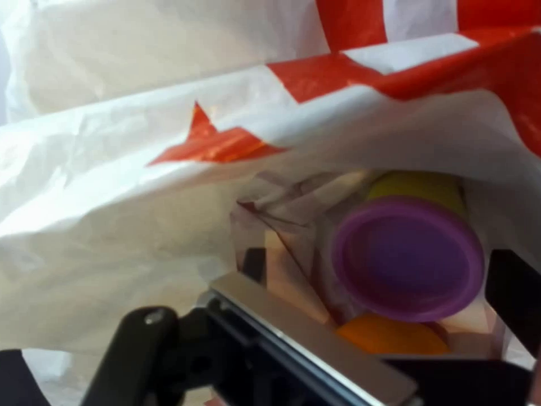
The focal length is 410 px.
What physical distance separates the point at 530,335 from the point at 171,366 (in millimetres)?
112

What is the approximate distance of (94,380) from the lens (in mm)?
83

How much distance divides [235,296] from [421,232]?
0.197 ft

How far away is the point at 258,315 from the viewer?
3.98 inches

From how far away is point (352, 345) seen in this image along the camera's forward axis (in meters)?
0.086

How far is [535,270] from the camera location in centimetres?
13.0

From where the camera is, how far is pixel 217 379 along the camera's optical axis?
0.370 ft

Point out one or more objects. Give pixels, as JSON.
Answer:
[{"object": "purple lid", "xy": [409, 260]}]

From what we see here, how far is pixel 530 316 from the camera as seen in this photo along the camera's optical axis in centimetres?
12.8

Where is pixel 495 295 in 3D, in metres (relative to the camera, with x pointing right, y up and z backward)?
(0.084, -0.035, -0.150)

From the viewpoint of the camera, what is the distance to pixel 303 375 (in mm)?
82

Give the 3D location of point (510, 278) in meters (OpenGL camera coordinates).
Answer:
(0.085, -0.027, -0.141)

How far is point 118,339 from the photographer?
96 mm

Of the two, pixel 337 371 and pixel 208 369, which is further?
pixel 208 369

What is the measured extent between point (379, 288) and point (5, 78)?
0.779 ft

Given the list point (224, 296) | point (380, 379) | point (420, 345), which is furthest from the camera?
point (420, 345)

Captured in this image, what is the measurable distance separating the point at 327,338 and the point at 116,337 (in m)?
0.048

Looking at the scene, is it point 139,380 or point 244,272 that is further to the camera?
point 244,272
